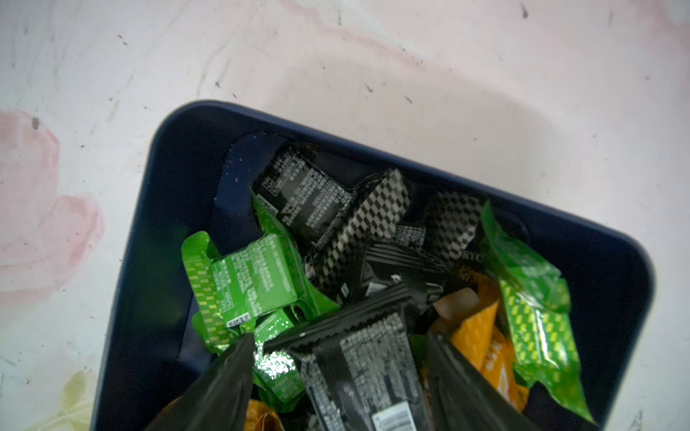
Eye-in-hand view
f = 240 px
Ranking the black packet at (358, 369) and the cookies at (332, 227) by distance from the camera, which comes out farther?
Answer: It would be the cookies.
Ranking pixel (95, 208) and pixel (433, 348) by distance from the camera, which comes out farther?
Answer: It would be pixel (95, 208).
Ranking pixel (521, 200) and pixel (223, 340) by distance from the camera, which comes out farther?
Answer: It would be pixel (223, 340).
Ranking pixel (427, 32) and pixel (612, 307) by distance from the camera, which comes out farther?
Answer: It would be pixel (427, 32).
is pixel (157, 265) closer than 63 millimetres to the camera
Return a boolean.
Answer: False
Not the pixel distance, the real one: how far is the cookies at (332, 227) from the black packet at (358, 369)?
Answer: Around 55 millimetres.
